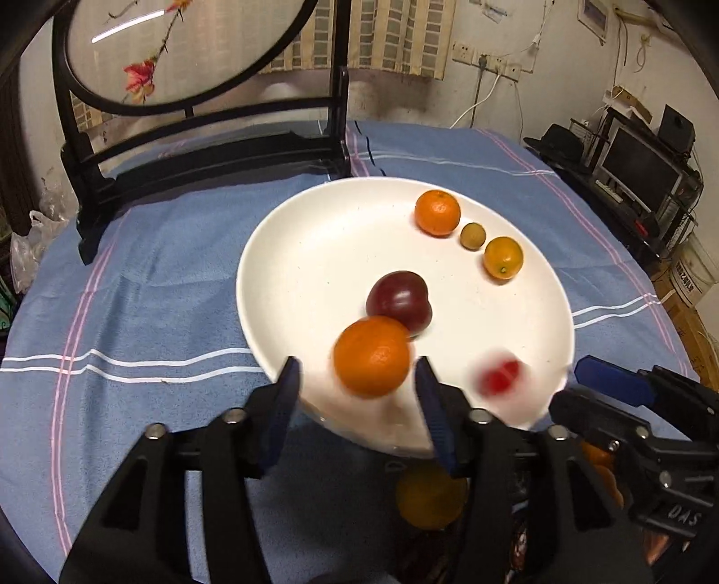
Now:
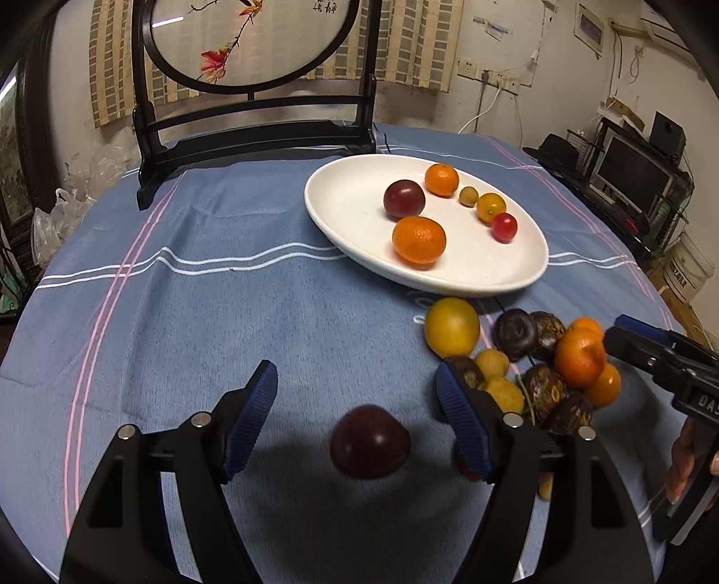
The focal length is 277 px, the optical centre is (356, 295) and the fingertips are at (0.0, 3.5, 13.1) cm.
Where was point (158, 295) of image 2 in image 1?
[95, 415]
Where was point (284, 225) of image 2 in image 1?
[223, 307]
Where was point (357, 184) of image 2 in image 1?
[323, 230]
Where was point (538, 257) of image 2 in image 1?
[563, 334]
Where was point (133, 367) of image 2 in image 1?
[90, 499]
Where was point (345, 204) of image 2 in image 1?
[302, 268]
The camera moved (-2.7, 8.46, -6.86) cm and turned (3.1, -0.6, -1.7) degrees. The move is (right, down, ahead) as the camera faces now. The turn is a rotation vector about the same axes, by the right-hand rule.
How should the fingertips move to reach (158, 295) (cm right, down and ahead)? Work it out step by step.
Same point in image 1: (95, 415)
Lens distortion: too large to triangulate
Depth ≈ 18.1 cm
Right of the camera ≈ -15.9 cm
Down from the camera ≈ 0.0 cm
From the fingertips = (right, down, depth) − fingertips = (-15.9, 0.0, 18.1) − (0.0, 3.5, 13.1) = (-15.9, -3.5, 5.0) cm
Would closing now pinch that exact spot? no
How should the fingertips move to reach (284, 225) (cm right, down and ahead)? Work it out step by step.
Same point in image 1: (223, 307)
Lens distortion: small
Without the rotation = (223, 307) rotated by (-3.1, 0.6, 1.7) degrees = (226, 318)
Parallax in y = 318 − 225 = 93 px
Pixels from centre = 318 − 295 = 23 px
Depth = (focal length × move down − pixels from centre × move ahead) / parallax = (277 × 8.46 − 23 × (-6.86)) / 93 = (2343.42 − (-157.78)) / 93 = 2501.2 / 93 = 26.9 cm
Right of the camera ≈ -7.3 cm
Down from the camera ≈ -7.1 cm
From the fingertips = (right, down, depth) − fingertips = (-7.3, -7.1, 26.9) − (0.0, 3.5, 13.1) = (-7.3, -10.6, 13.8) cm
Would closing now pinch that exact spot? no
